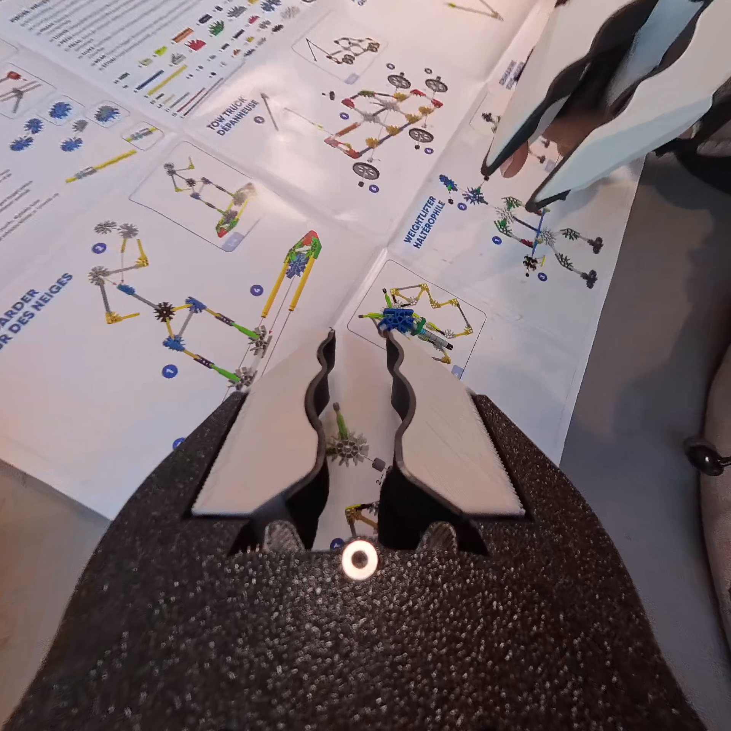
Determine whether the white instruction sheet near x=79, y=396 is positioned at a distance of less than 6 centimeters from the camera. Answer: nope
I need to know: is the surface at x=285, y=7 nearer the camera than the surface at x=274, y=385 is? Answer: nope
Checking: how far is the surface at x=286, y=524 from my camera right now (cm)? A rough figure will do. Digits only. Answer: 6
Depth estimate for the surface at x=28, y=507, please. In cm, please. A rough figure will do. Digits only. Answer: 13
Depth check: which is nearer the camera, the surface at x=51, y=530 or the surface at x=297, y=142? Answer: surface at x=51, y=530
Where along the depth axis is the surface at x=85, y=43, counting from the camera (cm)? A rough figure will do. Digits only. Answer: 20
